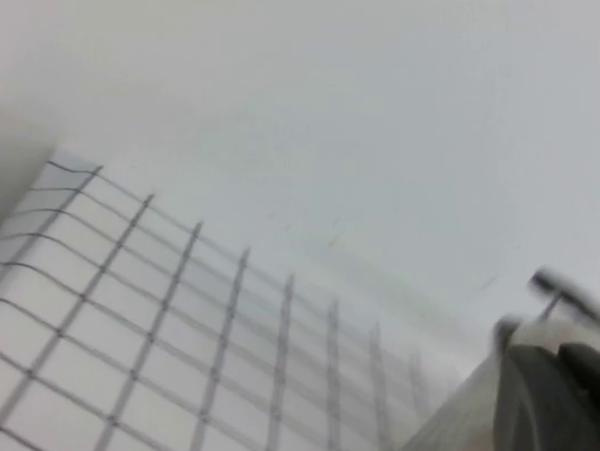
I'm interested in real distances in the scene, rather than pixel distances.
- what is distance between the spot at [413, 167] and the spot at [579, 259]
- 18.8 centimetres or so.
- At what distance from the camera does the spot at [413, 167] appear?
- The depth is 60.4 centimetres.
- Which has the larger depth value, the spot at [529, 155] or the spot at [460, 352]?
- That would be the spot at [460, 352].
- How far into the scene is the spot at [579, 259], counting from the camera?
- 65.0 centimetres, roughly.
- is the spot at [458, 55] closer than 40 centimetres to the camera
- No.
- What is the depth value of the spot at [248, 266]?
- It's 60.6 centimetres away.
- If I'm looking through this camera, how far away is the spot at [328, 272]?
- 64.7 centimetres from the camera.
